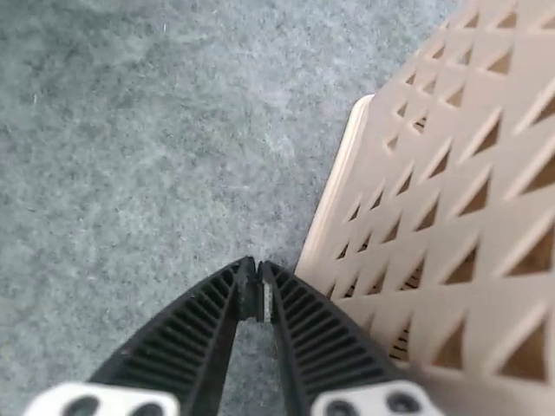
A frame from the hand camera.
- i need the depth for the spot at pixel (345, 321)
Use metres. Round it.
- 0.10 m or so.
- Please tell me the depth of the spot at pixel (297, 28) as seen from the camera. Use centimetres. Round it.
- The camera is 20 cm from the spot at pixel (297, 28).
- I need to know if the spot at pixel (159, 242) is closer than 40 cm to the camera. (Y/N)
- Y
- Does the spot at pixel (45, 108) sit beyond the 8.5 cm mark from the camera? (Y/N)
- Y
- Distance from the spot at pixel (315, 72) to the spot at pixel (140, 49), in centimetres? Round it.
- That's roughly 8 cm.
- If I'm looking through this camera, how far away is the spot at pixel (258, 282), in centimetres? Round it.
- Depth: 13 cm.
